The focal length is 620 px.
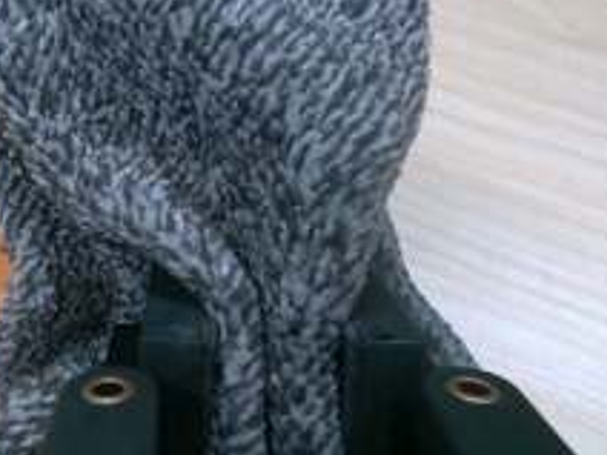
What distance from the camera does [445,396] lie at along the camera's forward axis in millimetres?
71

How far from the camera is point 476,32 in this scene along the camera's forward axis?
26.6 cm

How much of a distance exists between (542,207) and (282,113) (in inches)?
6.84

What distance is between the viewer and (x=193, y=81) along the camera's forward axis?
0.244 feet

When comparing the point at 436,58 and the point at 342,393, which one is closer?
the point at 342,393

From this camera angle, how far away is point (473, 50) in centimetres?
26.1

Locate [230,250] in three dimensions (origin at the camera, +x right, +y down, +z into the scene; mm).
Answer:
(-9, 3, 78)

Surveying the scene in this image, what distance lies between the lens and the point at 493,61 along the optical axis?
10.18 inches

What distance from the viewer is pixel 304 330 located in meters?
0.07

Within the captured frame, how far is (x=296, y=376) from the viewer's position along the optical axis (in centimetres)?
7.4

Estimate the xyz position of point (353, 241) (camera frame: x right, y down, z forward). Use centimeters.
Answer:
(0.6, 0.2, 7.7)

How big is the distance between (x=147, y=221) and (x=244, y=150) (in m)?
0.01

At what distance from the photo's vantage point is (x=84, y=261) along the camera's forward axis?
0.08 m

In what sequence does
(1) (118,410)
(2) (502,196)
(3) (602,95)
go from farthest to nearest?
1. (3) (602,95)
2. (2) (502,196)
3. (1) (118,410)

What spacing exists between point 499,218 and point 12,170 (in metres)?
0.17

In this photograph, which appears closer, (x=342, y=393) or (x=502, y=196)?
(x=342, y=393)

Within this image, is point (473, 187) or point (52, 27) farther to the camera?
point (473, 187)

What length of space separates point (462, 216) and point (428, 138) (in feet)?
0.11

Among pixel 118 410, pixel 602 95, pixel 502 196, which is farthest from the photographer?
pixel 602 95

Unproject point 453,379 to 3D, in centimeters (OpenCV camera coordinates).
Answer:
(1.7, 1.8, 7.5)

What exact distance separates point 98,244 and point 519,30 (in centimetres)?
23.3

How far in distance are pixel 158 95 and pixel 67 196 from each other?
0.02 metres

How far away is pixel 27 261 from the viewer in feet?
0.27
